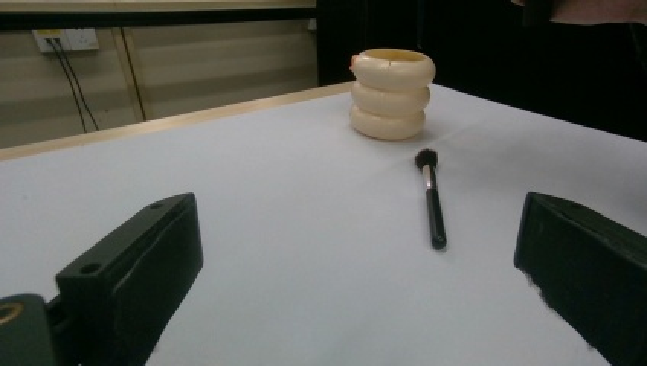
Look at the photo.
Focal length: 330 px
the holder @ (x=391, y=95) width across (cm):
9.7
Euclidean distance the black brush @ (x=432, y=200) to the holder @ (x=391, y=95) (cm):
15.6
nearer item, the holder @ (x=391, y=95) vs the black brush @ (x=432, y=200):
black brush
